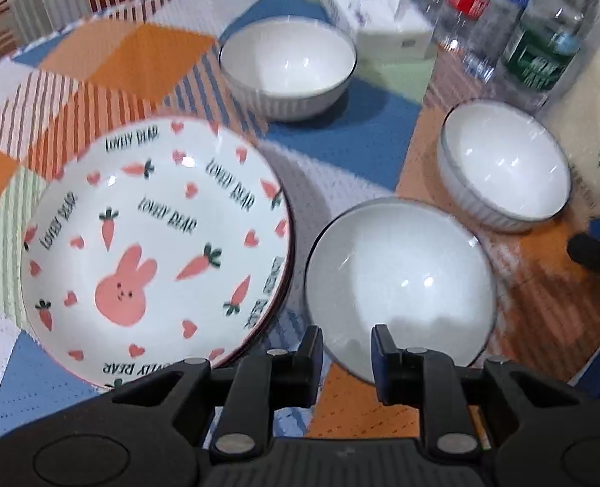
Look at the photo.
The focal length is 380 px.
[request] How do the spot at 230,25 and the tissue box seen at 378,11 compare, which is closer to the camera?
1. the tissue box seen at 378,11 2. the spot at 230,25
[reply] 1
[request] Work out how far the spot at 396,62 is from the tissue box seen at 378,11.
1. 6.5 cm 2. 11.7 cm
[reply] 1
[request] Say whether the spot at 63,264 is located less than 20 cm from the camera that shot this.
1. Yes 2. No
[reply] 2
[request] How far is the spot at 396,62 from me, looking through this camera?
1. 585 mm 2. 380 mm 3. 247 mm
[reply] 2
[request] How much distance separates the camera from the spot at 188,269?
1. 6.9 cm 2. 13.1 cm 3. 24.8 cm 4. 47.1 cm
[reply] 3
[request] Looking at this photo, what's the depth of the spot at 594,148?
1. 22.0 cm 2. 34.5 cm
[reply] 1
